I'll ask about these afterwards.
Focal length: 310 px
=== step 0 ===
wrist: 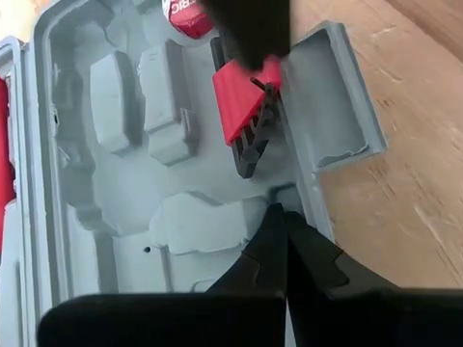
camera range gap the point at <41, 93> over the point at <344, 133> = 6.2 cm
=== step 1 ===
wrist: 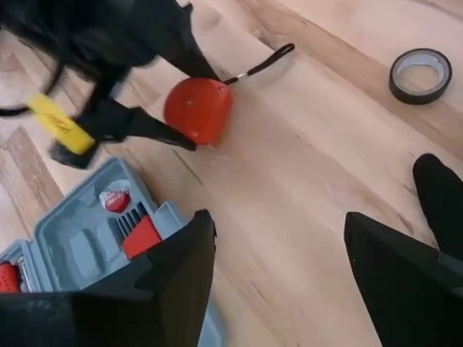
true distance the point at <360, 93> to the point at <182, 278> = 23.6 cm
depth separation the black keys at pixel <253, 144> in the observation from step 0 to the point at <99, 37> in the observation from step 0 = 6.2 cm
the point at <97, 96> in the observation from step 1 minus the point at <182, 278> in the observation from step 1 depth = 15.5 cm
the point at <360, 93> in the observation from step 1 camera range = 25.4 cm
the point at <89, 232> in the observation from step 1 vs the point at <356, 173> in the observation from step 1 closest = The point at <356, 173> in the observation from step 1
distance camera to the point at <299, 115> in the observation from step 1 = 27.1 cm
